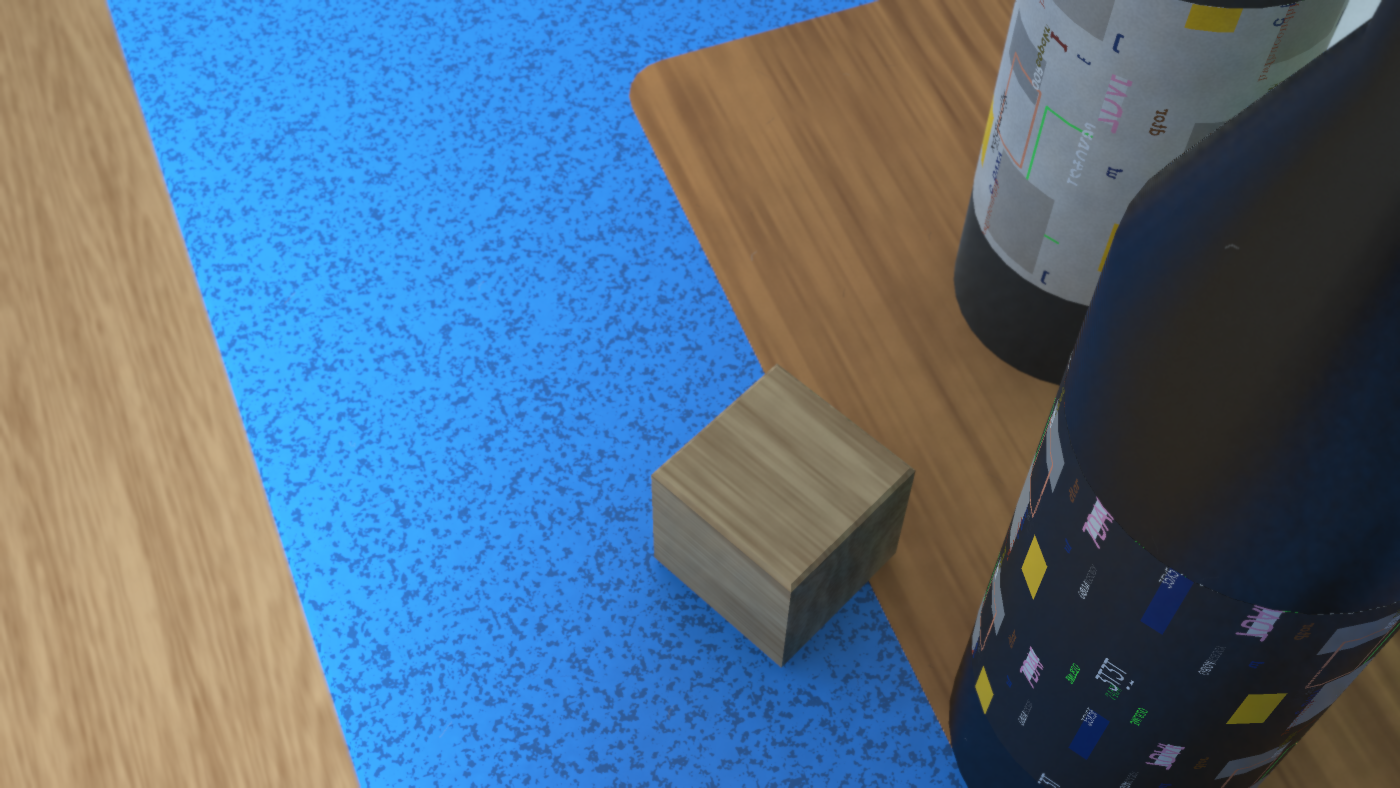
Which one is closer up, point (889, 6) or the cube at (779, 512)?
Answer:
The cube at (779, 512)
the depth at point (566, 206)?
Answer:
50.4 centimeters
Say which is more distant from the camera: point (1085, 70) or point (487, 160).
Answer:
Point (487, 160)
